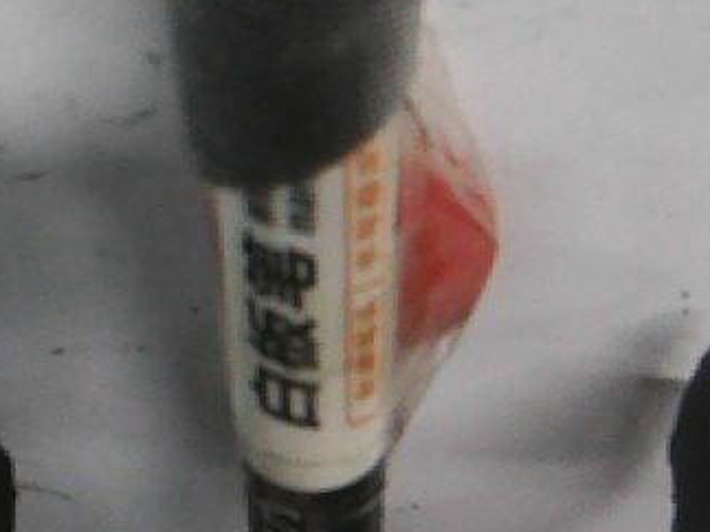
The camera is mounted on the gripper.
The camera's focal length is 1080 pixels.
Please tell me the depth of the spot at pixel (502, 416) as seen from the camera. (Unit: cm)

13.8 cm

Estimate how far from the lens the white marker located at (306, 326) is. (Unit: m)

0.089 m

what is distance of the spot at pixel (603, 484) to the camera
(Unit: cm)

14.6 cm

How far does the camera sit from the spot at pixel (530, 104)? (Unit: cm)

10.6 cm

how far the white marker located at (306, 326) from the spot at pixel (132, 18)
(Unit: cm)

3.5 cm

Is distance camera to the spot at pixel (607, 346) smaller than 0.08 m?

nope

